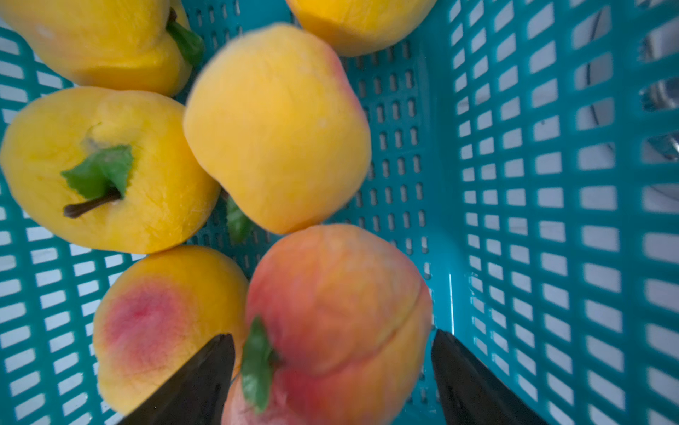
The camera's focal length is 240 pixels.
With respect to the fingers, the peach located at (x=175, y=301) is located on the left.
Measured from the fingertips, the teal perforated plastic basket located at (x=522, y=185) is 10 cm away.
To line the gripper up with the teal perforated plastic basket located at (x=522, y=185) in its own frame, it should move 8 cm to the right and 5 cm up.
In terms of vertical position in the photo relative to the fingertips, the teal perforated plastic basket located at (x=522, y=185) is further up.
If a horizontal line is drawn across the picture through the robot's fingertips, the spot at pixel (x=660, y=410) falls below it.
